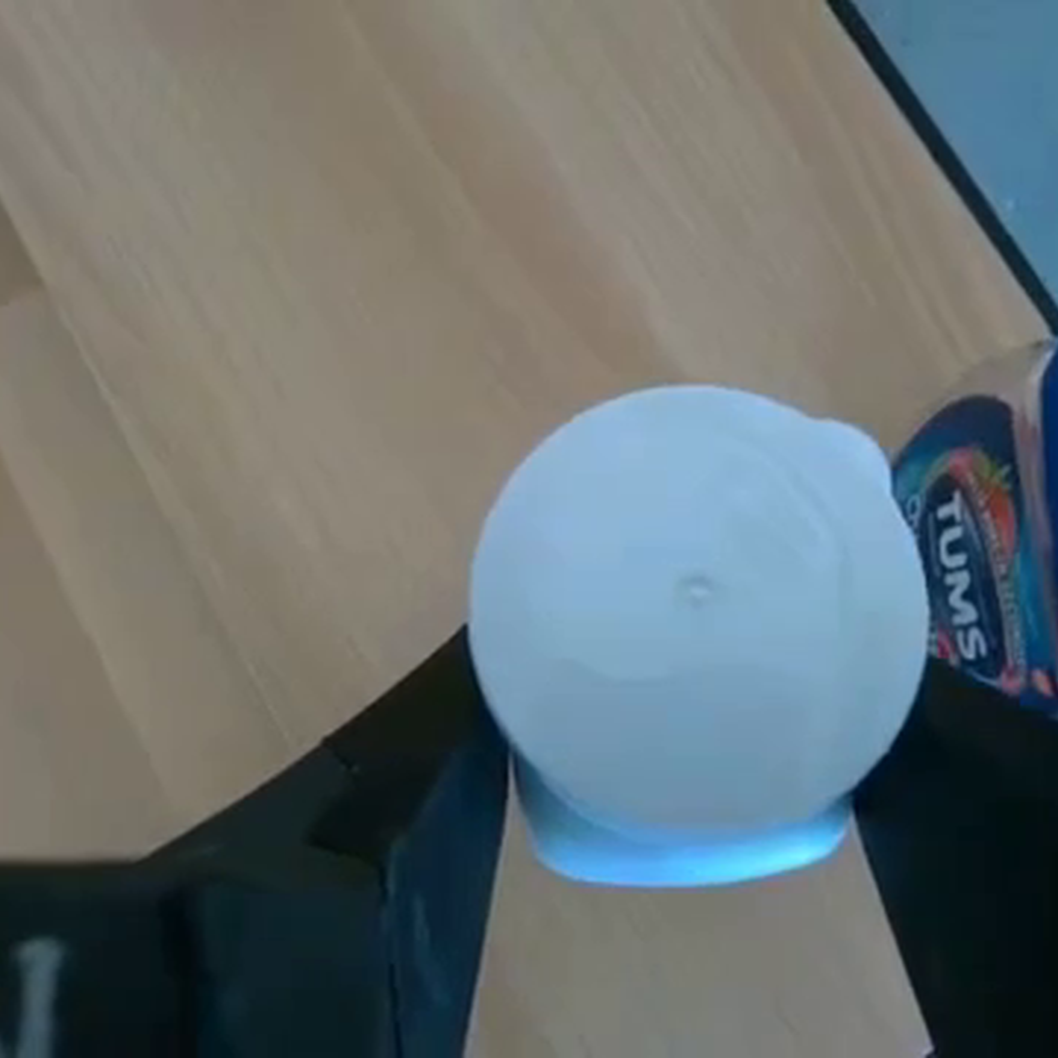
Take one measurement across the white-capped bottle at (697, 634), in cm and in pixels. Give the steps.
Physical size ≈ 3.9 cm
Edges: (473, 662), (928, 606)
Apparent size = √((928 − 473)² + (662 − 606)²) = 458 px
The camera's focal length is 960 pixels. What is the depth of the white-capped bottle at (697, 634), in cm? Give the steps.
Depth = focal length × physical size ÷ apparent size = 960 × 3.9 ÷ 458 = 8.2 cm
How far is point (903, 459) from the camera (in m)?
0.181
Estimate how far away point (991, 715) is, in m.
0.083
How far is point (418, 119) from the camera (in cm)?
20.9
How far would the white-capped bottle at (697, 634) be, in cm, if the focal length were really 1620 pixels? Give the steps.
Depth = focal length × physical size ÷ apparent size = 1620 × 3.9 ÷ 458 = 13.8 cm
